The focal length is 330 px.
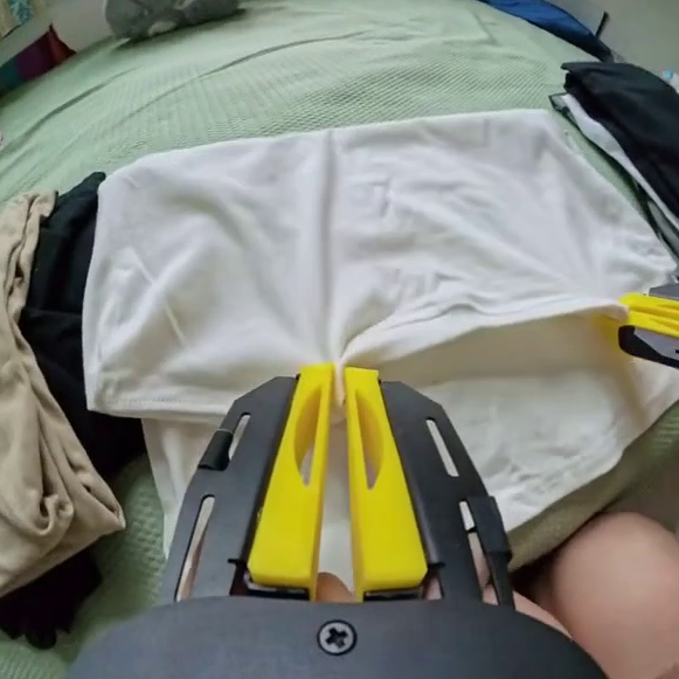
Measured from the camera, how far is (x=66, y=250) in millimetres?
245

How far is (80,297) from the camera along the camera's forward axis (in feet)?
0.77

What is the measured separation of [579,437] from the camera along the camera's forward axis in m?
0.21

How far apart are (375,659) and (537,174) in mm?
448

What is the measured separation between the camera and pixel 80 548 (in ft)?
0.51

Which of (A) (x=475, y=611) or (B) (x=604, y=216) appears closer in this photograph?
(A) (x=475, y=611)

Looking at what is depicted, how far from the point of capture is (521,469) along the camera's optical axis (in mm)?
209

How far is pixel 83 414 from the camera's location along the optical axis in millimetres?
195

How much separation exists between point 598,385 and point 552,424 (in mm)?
77

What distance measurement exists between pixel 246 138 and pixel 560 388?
429 mm

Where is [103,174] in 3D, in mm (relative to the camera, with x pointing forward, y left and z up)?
(322, 288, 214)

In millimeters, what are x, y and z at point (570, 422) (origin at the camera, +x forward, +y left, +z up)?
(219, -187, -61)

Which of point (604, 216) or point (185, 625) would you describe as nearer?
point (185, 625)

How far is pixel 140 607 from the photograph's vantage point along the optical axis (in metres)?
0.17

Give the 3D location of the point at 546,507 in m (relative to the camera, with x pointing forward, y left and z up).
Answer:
(0.210, -0.169, -0.130)

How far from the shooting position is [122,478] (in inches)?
8.41

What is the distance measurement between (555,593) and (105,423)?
0.40 meters

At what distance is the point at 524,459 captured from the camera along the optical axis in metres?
0.21

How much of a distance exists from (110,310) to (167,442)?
0.11 metres

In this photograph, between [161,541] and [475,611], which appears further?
[161,541]

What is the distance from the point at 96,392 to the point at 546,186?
18.93 inches

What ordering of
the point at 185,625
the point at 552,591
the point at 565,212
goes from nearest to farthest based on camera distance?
the point at 185,625, the point at 552,591, the point at 565,212

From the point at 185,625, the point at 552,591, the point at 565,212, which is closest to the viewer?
the point at 185,625
